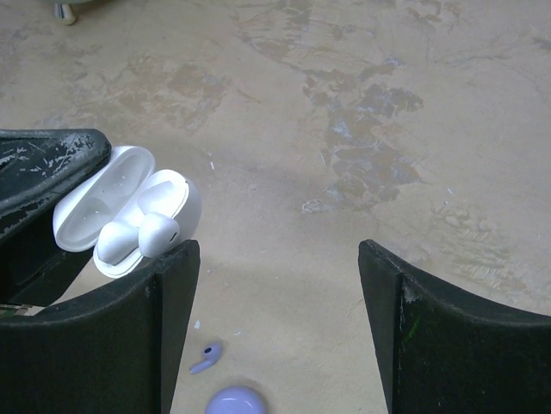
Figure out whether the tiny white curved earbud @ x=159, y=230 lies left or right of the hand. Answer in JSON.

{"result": "left"}

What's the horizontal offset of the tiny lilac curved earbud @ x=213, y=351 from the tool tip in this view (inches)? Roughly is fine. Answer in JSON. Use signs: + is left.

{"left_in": 2}

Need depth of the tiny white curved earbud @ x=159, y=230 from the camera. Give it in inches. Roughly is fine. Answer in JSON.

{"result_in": 5}

